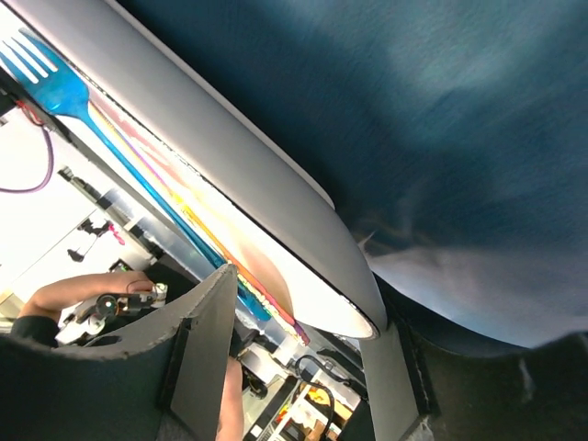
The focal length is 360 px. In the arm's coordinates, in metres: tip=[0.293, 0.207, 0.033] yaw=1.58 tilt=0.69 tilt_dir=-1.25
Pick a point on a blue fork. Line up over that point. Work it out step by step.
Blue fork: at (62, 94)
Spot straight below the gripper: (327, 230)
Gap right in the image ≈ -0.152 m
Gap up in the image ≈ 0.013 m
Image right, in the arm's axes = (cos(yaw), sin(yaw)) = (cos(1.58), sin(1.58)) = (-0.009, 1.000)
Image up, in the arm's axes = (-sin(yaw), cos(yaw)) = (-1.000, -0.009)
Move = gap right × image right + gap up × image up = -0.152 × (-0.009, 1.000) + 0.013 × (-1.000, -0.009) = (-0.012, -0.152) m
Target = tip + move = (0.293, 0.207) + (-0.012, -0.152) = (0.281, 0.055) m
Distance to move = √((-0.012)² + (-0.152)²) = 0.152 m
Lined up before the move (within 0.02 m)? 0.152 ≥ 0.02, so no
